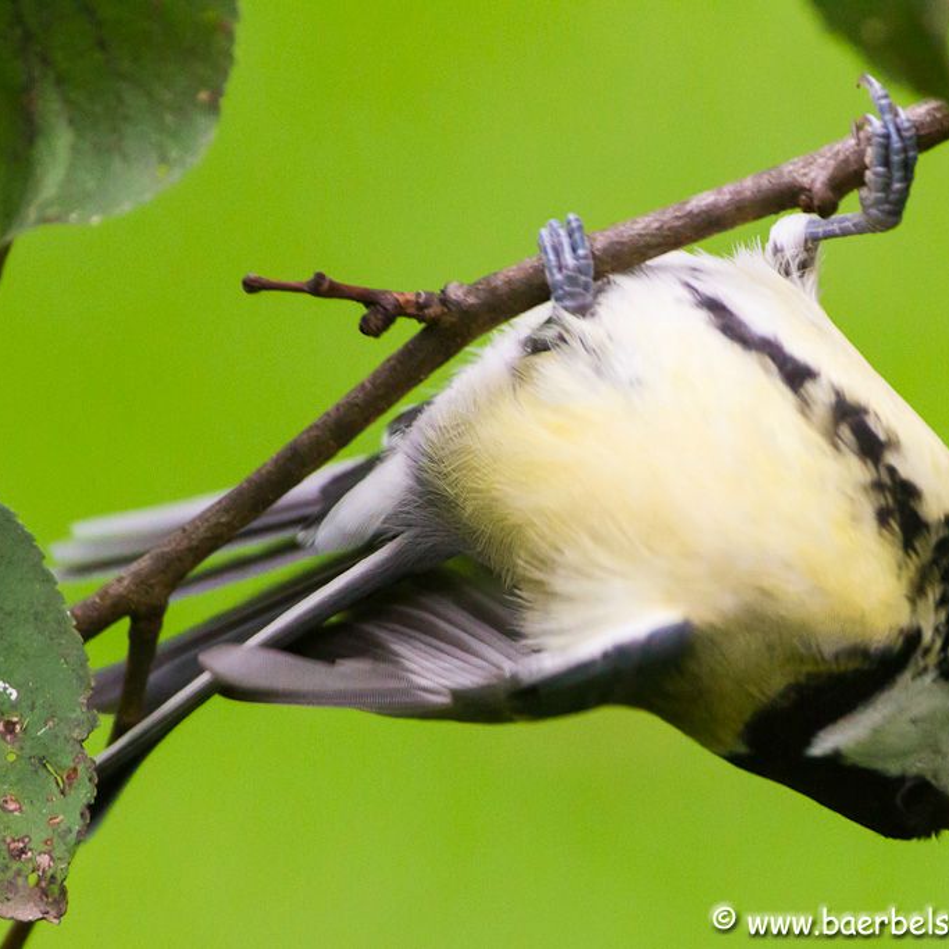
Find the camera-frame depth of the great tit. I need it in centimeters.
29 cm
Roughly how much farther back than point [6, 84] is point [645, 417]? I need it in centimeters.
9 cm
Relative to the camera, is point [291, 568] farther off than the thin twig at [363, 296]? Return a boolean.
True
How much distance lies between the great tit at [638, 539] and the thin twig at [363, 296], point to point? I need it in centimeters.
6 cm
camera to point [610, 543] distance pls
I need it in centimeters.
29 cm
